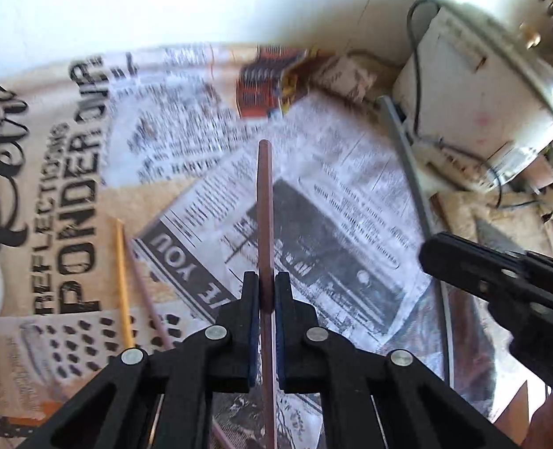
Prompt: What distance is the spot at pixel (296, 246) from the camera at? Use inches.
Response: Somewhere near 9.2 in.

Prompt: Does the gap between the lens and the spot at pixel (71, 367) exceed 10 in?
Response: no

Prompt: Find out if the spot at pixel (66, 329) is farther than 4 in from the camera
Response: yes

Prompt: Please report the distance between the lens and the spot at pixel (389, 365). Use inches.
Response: About 2.5 in.

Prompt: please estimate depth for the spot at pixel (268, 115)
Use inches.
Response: The spot at pixel (268, 115) sits about 11.7 in away.

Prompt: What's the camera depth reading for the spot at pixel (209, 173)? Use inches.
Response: That's 9.6 in.

